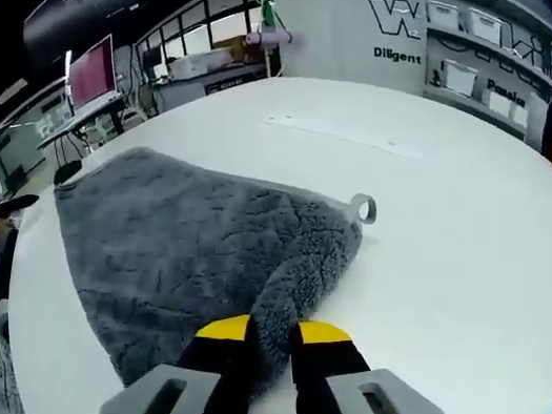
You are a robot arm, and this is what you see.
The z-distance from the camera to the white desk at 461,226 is 0.171 m.
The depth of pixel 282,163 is 0.287 m.
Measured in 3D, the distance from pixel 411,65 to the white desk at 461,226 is 2.325 m.
